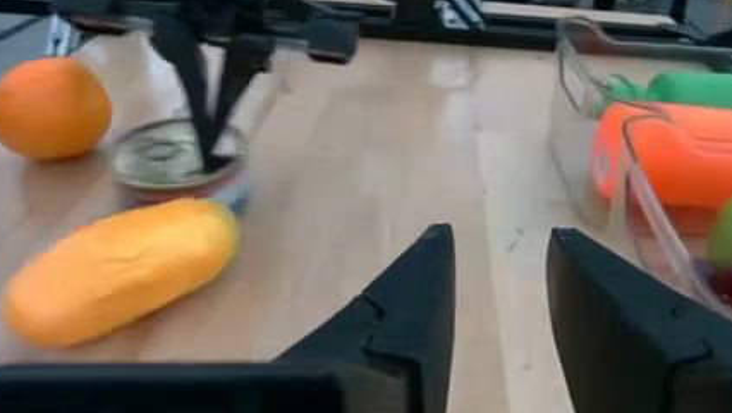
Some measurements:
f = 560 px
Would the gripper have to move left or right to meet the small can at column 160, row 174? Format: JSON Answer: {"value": "left"}
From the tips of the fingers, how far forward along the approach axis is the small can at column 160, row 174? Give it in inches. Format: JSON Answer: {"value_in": 9.2}
